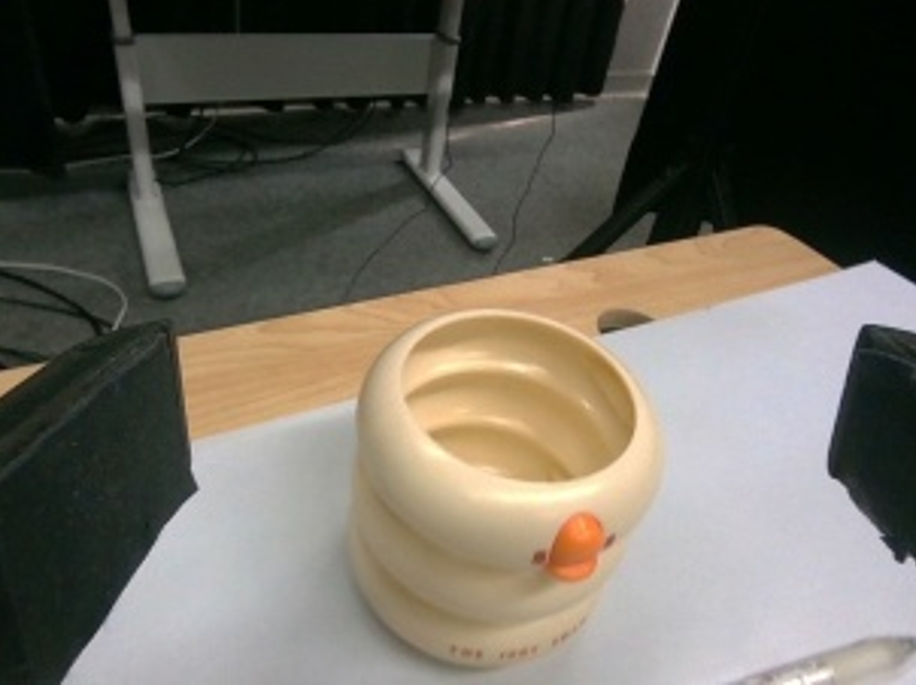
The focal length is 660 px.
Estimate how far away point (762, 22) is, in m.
1.096
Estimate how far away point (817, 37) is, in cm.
104.4
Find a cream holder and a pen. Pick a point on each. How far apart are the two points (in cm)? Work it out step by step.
Cream holder: at (511, 447), depth ≈ 27.0 cm
Pen: at (859, 656), depth ≈ 25.5 cm
Offset across the image ≈ 15.7 cm
Depth offset = 27.0 - 25.5 = 1.5 cm
Total distance = √(offset across the image² + depth offset²) = √(15.7² + 1.5²) = 15.8 cm
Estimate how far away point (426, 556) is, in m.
0.203
